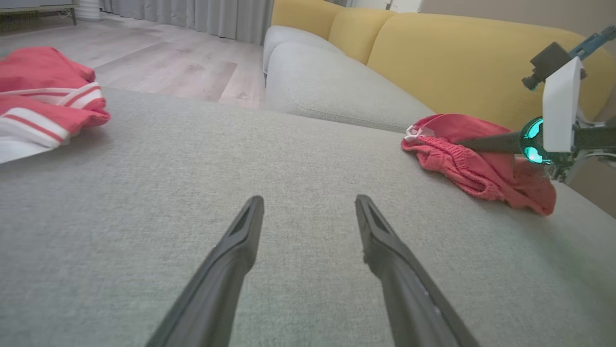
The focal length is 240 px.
Comparing pixel x=248, y=187 with pixel x=286, y=90, the nearer to the camera is pixel x=248, y=187.
Pixel x=343, y=245 lies at a distance from pixel x=123, y=111 of about 0.296 metres.
distance from pixel x=286, y=90 to pixel x=248, y=187 is roughly 0.534 metres
The distance from pixel x=281, y=197 to pixel x=300, y=54 is 1.020 metres.
In camera coordinates, pixel x=281, y=197 has a depth of 0.206 metres.
Looking at pixel x=123, y=111 and pixel x=343, y=245, the one further back is pixel x=123, y=111.
